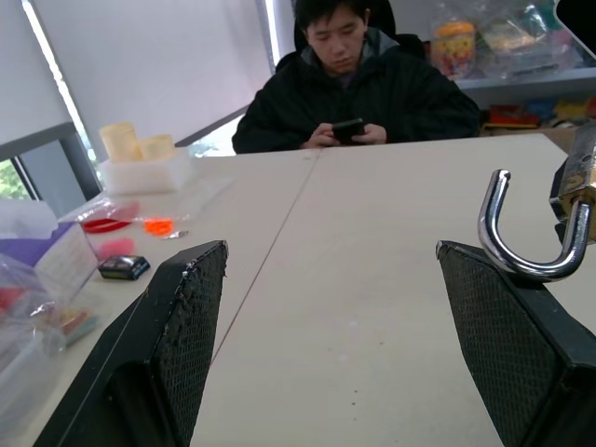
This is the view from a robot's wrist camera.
Along the viewing direction, how far away is the surface at (315, 123), in centimetres? Number only.
Answer:
95.4
Distance of the person seen at (358, 85) from the lens, in centimetres? Number only. If it isn't there, say 'null'.
Answer:
96.6
the depth at the surface at (251, 294), in centimetres? Number only.
Answer:
33.7
What's the depth of the silvery shackle in this frame, in centimetres? Number only. If it isn't there, say 'null'.
Answer:
7.4
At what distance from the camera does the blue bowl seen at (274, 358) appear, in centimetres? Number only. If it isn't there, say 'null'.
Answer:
null
